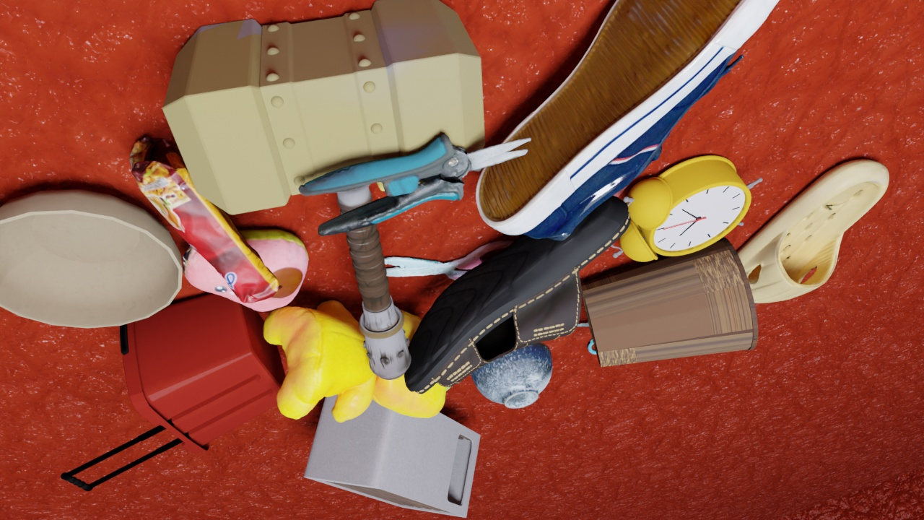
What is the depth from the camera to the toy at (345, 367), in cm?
68.2
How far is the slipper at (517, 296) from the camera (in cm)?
62.9
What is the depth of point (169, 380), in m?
0.60
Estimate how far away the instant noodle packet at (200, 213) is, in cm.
49.8
